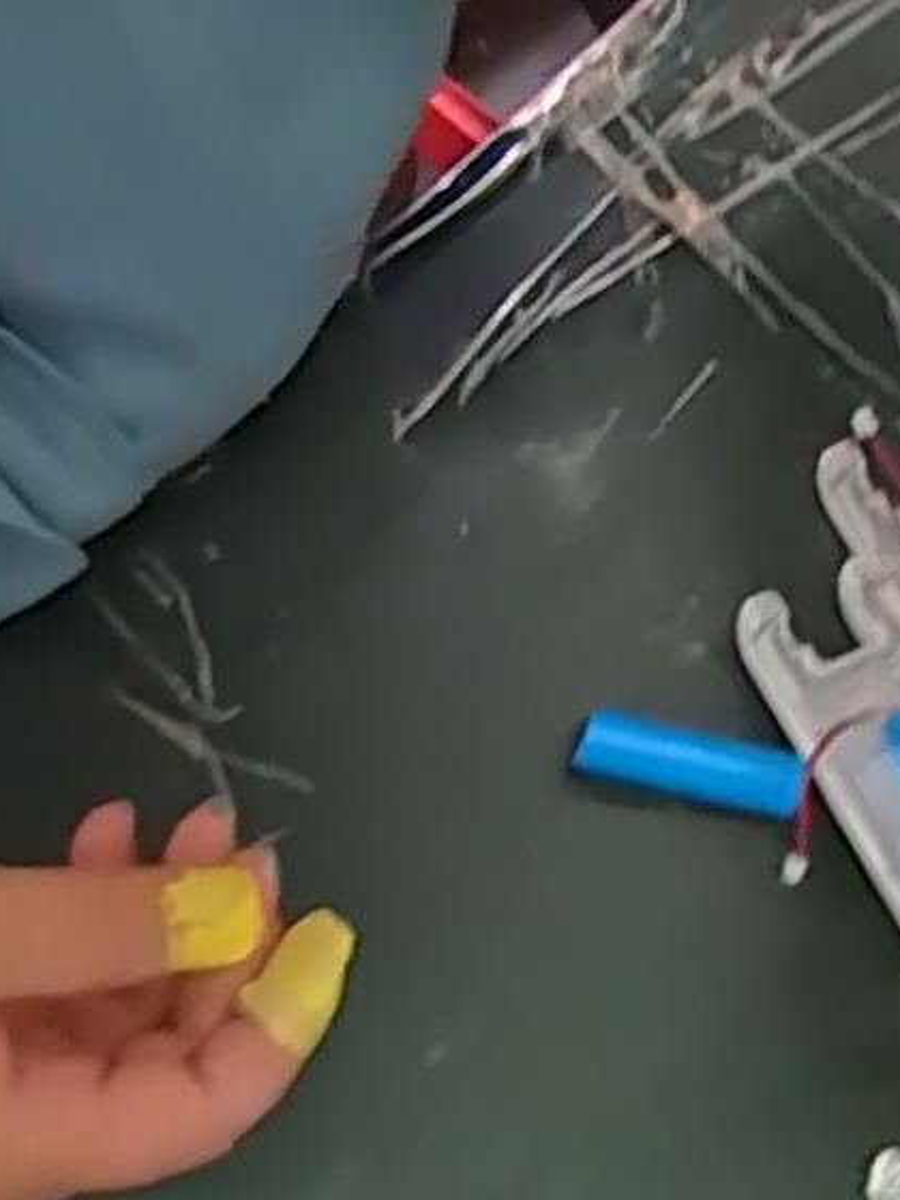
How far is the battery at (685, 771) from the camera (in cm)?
34.0
